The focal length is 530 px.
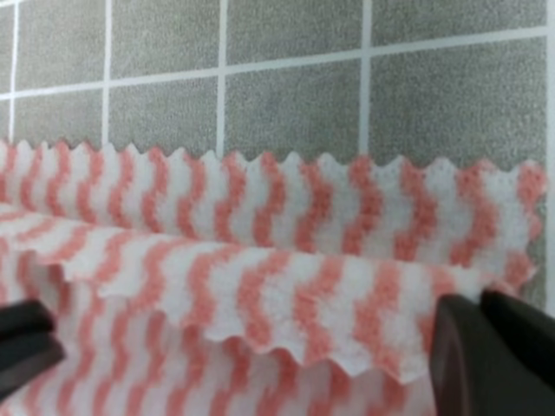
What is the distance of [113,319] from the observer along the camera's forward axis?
6.58 inches

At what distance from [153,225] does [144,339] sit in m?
0.037

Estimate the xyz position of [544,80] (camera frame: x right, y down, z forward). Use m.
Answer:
(0.071, -0.037, 0.136)

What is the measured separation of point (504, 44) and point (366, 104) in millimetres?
39

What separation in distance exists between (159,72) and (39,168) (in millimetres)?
60

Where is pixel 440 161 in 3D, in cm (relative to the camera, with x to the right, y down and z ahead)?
(4.7, -1.7, 14.5)

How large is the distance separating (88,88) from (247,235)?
0.287 feet

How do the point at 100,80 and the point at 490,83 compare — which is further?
the point at 100,80

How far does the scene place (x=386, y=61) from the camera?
0.153 m

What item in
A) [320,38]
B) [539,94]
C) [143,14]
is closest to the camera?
[539,94]

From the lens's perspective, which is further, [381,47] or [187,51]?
[187,51]

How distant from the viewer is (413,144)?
5.85 inches

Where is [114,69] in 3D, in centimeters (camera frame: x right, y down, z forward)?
(-5.6, -5.6, 19.2)

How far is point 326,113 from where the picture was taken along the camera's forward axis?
0.160 metres

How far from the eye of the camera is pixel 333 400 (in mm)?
147

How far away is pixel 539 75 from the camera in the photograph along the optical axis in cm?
13.7

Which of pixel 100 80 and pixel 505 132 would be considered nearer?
pixel 505 132

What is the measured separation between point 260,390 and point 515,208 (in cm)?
8.6

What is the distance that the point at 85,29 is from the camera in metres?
0.198

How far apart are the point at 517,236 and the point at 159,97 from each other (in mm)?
122

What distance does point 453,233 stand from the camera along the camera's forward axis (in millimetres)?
138

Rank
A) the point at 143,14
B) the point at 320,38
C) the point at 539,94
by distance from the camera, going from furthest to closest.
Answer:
the point at 143,14
the point at 320,38
the point at 539,94

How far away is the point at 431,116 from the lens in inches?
5.80
